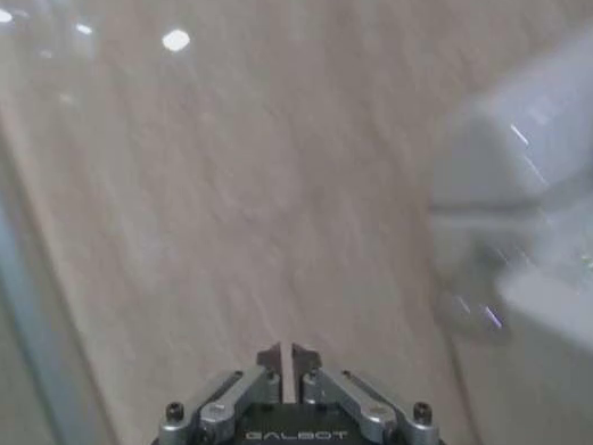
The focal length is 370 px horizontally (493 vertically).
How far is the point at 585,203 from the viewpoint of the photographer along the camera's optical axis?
24.5 centimetres

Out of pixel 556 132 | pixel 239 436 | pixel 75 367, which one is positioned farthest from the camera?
pixel 75 367

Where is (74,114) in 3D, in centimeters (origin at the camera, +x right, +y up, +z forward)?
(-24.6, 9.0, 39.4)

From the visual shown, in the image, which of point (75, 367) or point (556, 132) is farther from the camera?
point (75, 367)

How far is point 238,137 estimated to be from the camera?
1.322 ft

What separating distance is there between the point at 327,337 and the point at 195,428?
279 millimetres

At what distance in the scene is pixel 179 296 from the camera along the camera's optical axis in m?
0.386

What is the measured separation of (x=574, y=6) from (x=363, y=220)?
0.989ft

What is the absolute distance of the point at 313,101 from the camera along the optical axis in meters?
0.412

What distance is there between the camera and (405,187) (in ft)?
1.372

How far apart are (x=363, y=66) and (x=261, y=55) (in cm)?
11.4

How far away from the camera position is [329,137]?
41.1cm

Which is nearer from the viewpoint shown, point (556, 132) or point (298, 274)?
point (556, 132)

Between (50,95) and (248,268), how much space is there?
263mm

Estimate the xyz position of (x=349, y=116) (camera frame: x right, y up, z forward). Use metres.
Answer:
(0.057, 0.087, 0.414)

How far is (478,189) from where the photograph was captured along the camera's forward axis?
30.5 cm

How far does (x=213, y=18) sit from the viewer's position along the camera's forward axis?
16.17 inches

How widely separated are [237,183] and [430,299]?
0.786ft

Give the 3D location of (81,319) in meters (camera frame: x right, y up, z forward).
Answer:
(-0.229, -0.077, 0.372)

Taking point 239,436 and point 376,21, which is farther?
point 376,21

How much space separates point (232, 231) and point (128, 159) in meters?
0.129

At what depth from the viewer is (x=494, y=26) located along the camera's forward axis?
433mm

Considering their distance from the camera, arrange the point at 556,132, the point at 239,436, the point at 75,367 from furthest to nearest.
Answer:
the point at 75,367 > the point at 556,132 > the point at 239,436
